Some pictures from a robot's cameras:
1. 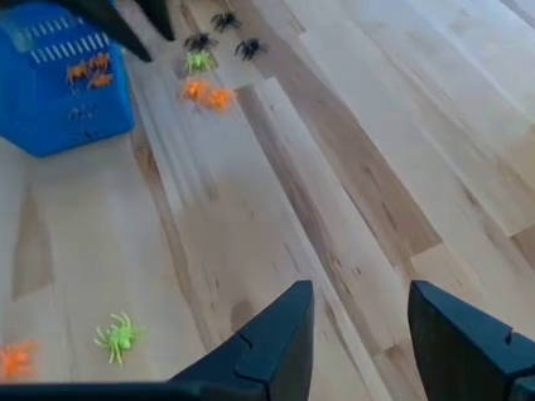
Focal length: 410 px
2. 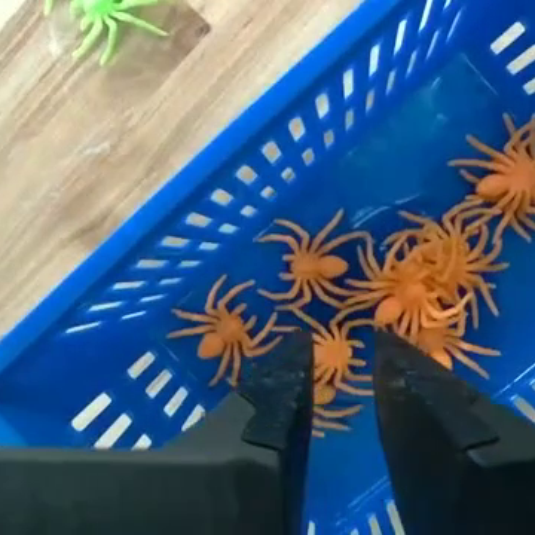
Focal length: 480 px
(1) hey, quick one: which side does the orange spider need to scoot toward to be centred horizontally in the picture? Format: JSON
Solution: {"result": "left"}
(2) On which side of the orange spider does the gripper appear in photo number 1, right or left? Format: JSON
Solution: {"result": "right"}
